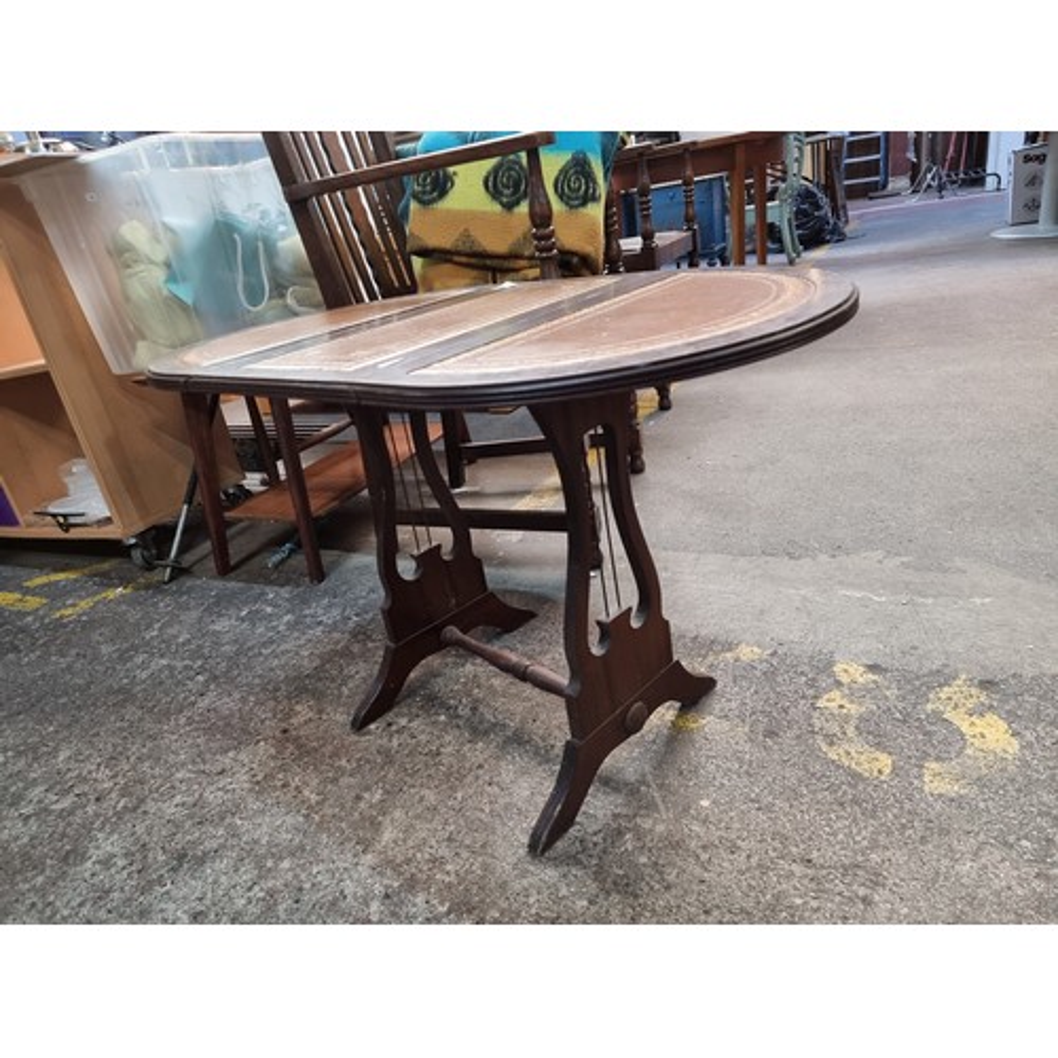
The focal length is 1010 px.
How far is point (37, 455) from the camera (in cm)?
201.1
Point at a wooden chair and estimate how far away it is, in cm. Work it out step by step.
Pixel: (381, 267)
Edges: (365, 132), (424, 521)
Size in pixels = sqrt((424 - 365)**2 + (521 - 132)**2) = 393 px
Physical size ~ 67.1 cm
Depth = focal length * physical size / size in pixels = 1010 * 67.1 / 393 = 172.4 cm
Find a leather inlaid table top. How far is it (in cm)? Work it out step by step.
Pixel: (525, 339)
Edges: (151, 377), (855, 307)
Size in pixels = sqrt((855 - 151)**2 + (377 - 307)**2) = 707 px
Physical size ~ 67.0 cm
Depth = focal length * physical size / size in pixels = 1010 * 67.0 / 707 = 95.7 cm
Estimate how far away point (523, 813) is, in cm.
111.4
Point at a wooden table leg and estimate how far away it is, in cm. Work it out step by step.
Pixel: (623, 635)
Edges: (572, 822), (602, 398)
Size in pixels = sqrt((602 - 572)**2 + (822 - 398)**2) = 425 px
Physical size ~ 45.6 cm
Depth = focal length * physical size / size in pixels = 1010 * 45.6 / 425 = 108.4 cm
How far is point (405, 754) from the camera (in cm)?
123.4
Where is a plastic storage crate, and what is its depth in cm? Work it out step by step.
Pixel: (174, 242)
Edges: (41, 219), (309, 267)
Size in pixels = sqrt((309 - 41)**2 + (267 - 219)**2) = 272 px
Physical size ~ 47.5 cm
Depth = focal length * physical size / size in pixels = 1010 * 47.5 / 272 = 176.4 cm
